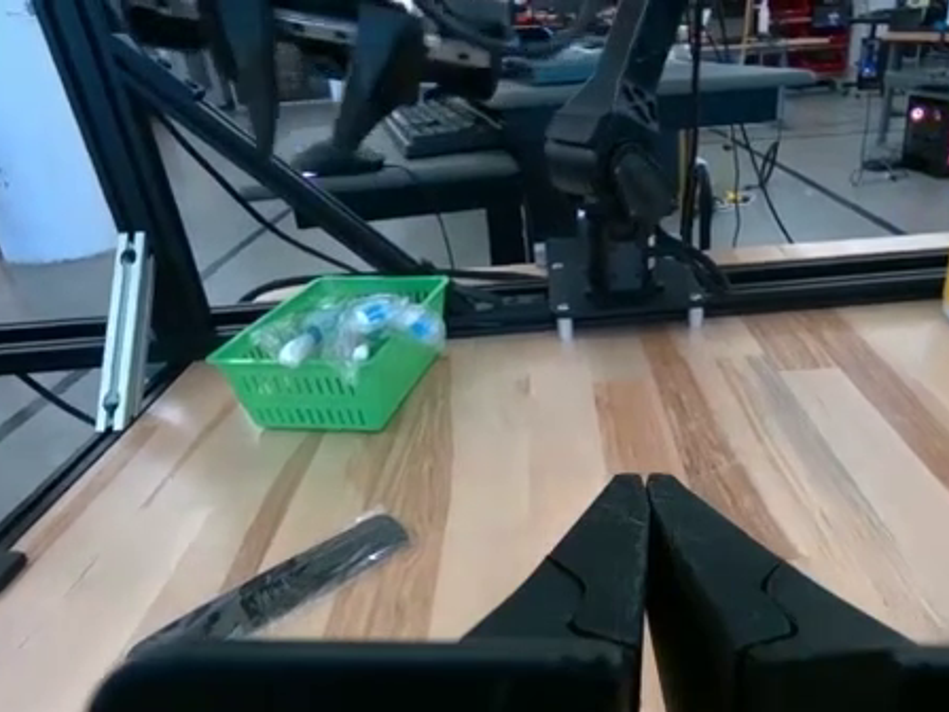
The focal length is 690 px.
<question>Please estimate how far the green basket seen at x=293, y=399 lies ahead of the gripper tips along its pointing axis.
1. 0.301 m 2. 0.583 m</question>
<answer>1</answer>
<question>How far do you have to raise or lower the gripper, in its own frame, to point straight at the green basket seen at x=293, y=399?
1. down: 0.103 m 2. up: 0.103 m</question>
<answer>1</answer>
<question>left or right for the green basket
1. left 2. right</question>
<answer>1</answer>
